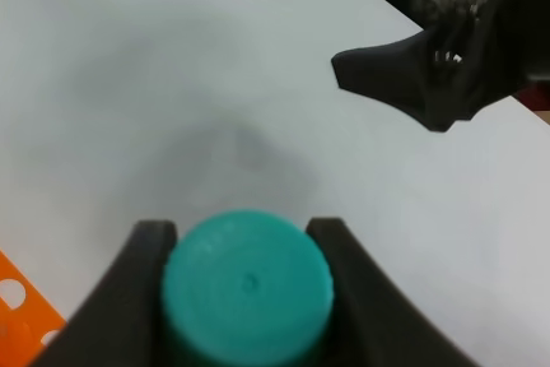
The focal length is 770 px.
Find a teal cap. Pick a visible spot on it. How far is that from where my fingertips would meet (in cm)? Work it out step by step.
Where the fingertips would meet: at (239, 272), depth ≈ 12.4 cm
Teal cap: at (246, 292), depth ≈ 9.3 cm
Ahead = object depth - fingertip depth = 9.3 - 12.4 = -3.1 cm
Right of the fingertips ≈ 0.0 cm
Down from the fingertips ≈ -0.5 cm
Total distance = √(ahead² + right² + down²) = √((-3.1)² + 0.0² + (-0.5)²) = 3.1 cm
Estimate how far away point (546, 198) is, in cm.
57.6
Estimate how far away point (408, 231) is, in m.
0.517
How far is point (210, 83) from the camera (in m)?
0.541
